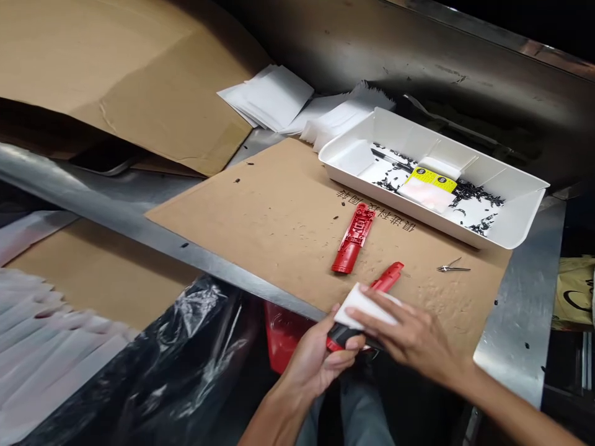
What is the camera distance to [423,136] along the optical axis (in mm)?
325

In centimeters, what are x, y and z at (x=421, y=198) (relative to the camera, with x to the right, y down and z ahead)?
(21.6, -6.0, 31.6)

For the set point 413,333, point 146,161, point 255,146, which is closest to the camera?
point 413,333

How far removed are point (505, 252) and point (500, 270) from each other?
4.8 cm

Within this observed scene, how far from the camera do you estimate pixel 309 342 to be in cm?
24.1

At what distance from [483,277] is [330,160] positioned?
37.7cm

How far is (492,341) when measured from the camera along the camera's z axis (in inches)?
8.74

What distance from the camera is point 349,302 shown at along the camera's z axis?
0.807ft

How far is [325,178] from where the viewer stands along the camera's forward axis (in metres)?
0.406

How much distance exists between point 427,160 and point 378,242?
0.817ft

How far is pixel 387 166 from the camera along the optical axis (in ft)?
1.285

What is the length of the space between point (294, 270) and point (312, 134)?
0.328m

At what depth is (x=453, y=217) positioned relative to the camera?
318 millimetres

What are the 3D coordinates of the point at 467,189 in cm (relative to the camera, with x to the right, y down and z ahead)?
(34.3, -9.4, 32.9)

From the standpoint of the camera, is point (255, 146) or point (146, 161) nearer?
point (146, 161)

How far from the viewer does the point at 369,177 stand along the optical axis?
0.385 meters

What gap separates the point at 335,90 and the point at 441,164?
429 mm

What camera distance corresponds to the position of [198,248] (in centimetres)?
38.5

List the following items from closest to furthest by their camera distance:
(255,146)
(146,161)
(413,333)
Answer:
1. (413,333)
2. (146,161)
3. (255,146)

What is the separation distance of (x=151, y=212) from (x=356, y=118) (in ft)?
1.275

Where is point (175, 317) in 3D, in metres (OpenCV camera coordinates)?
(-0.173, 0.194, 0.415)
